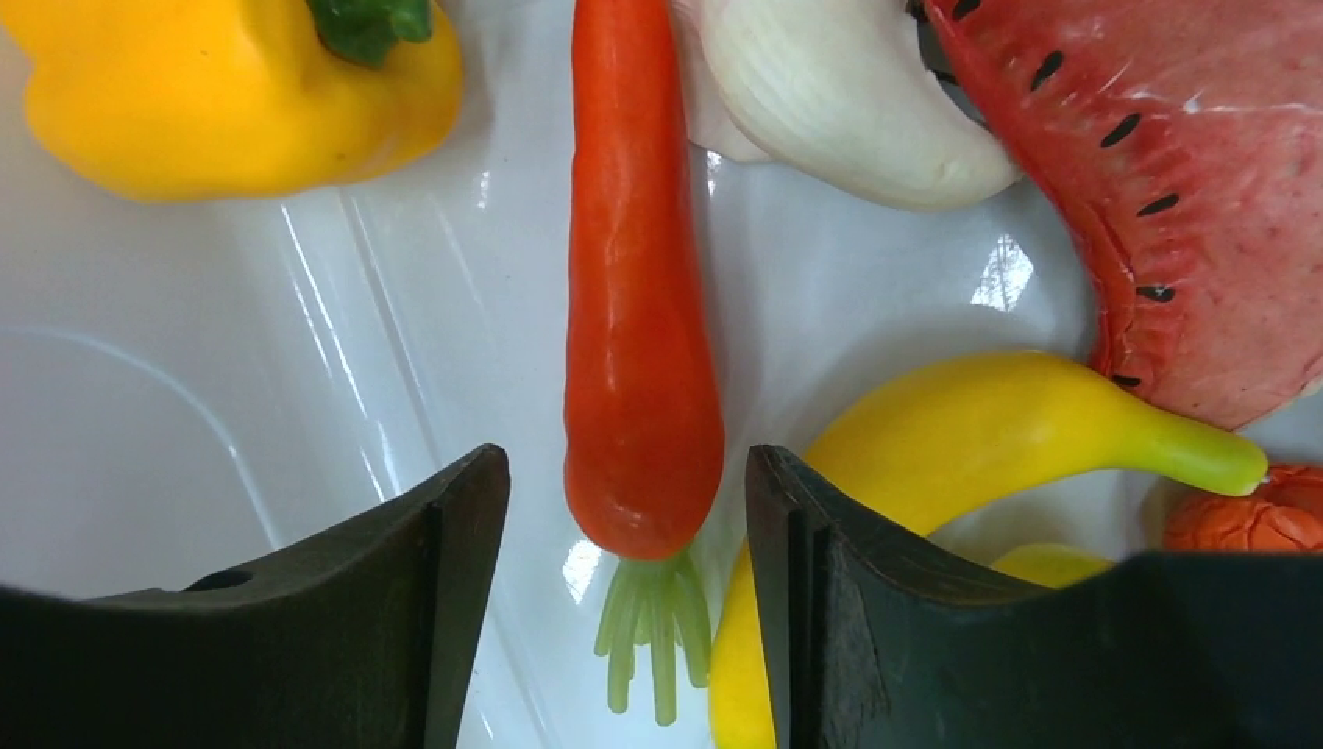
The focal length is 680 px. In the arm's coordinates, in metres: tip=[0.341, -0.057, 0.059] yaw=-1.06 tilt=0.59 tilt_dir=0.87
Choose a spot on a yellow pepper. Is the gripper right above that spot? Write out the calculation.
Yellow pepper: at (205, 100)
Going straight down, the gripper lands at: (634, 442)
Offset right in the image ≈ -0.073 m
Offset up in the image ≈ 0.073 m
Image right, in the arm's axes = (cos(yaw), sin(yaw)) = (cos(-1.06), sin(-1.06)) = (0.489, -0.872)
Image up, in the arm's axes = (-sin(yaw), cos(yaw)) = (0.872, 0.489)
Move = offset right × image right + offset up × image up = -0.073 × (0.489, -0.872) + 0.073 × (0.872, 0.489) = (0.028, 0.099) m
Goal = tip + move = (0.341, -0.057) + (0.028, 0.099) = (0.369, 0.042) m
Length of the move = √(0.028² + 0.099²) = 0.103 m
Lined up (within 0.02 m)? 0.103 ≥ 0.02, so no
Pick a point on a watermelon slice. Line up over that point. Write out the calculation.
Watermelon slice: at (1150, 102)
Going straight down, the gripper lands at: (634, 442)
Offset right in the image ≈ 0.088 m
Offset up in the image ≈ 0.073 m
Image right, in the arm's axes = (cos(yaw), sin(yaw)) = (cos(-1.06), sin(-1.06)) = (0.489, -0.872)
Image up, in the arm's axes = (-sin(yaw), cos(yaw)) = (0.872, 0.489)
Move = offset right × image right + offset up × image up = 0.088 × (0.489, -0.872) + 0.073 × (0.872, 0.489) = (0.107, -0.041) m
Goal = tip + move = (0.341, -0.057) + (0.107, -0.041) = (0.448, -0.098) m
Length of the move = √(0.107² + (-0.041)²) = 0.115 m
Lined up before moving (within 0.02 m)? 0.115 ≥ 0.02, so no
